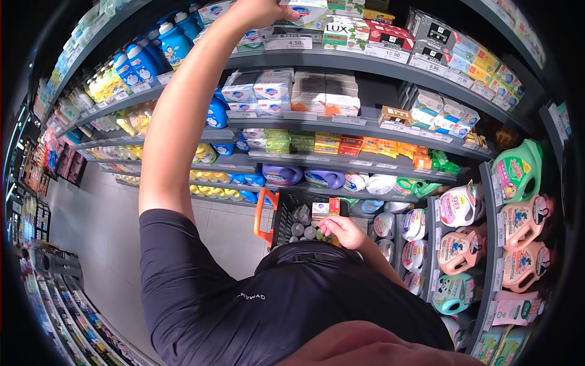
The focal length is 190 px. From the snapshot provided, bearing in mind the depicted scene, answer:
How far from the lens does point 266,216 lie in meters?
1.587

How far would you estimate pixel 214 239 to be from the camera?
1591 mm

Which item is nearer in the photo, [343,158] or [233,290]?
[233,290]

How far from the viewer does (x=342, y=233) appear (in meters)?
0.442

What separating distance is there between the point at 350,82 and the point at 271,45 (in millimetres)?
315

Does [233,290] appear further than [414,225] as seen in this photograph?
No

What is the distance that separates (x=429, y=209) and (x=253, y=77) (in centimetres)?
91.5

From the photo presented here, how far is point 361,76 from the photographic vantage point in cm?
58.6

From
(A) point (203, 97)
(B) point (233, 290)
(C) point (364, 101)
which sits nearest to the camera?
(A) point (203, 97)

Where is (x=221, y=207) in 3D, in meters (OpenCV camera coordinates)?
(-0.663, 0.251, 1.703)

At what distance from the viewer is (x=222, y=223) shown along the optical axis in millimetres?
1633

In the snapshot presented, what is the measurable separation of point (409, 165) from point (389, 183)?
0.253m

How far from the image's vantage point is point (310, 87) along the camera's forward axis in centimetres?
51.4

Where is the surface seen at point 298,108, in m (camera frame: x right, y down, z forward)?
(0.024, -0.216, 0.527)

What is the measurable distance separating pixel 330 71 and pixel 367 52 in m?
0.267

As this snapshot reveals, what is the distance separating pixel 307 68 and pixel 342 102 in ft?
0.593

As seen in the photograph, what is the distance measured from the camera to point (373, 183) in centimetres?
101.5

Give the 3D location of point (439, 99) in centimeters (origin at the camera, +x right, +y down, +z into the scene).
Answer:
(46.8, -25.5, 40.5)

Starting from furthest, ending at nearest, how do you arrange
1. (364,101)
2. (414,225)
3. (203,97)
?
(414,225) > (364,101) > (203,97)

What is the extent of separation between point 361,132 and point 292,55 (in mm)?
411

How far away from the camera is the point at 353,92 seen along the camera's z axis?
503mm

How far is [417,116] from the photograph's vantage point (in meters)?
0.483

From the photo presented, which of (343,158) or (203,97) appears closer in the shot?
(203,97)
